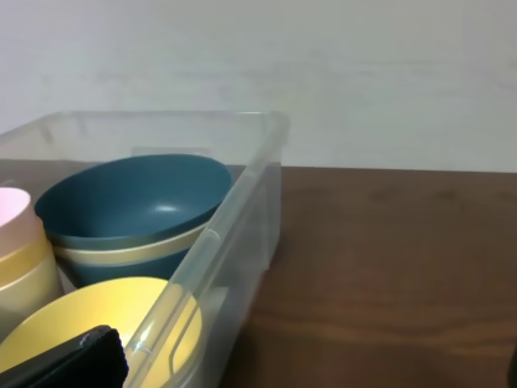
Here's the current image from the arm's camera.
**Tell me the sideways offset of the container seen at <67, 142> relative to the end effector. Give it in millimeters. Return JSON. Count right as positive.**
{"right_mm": -265}

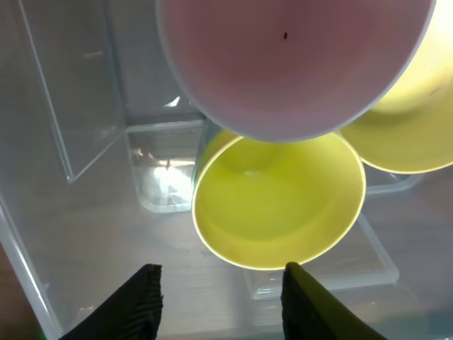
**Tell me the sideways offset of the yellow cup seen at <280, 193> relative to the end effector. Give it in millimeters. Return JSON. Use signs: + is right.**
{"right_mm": 40}

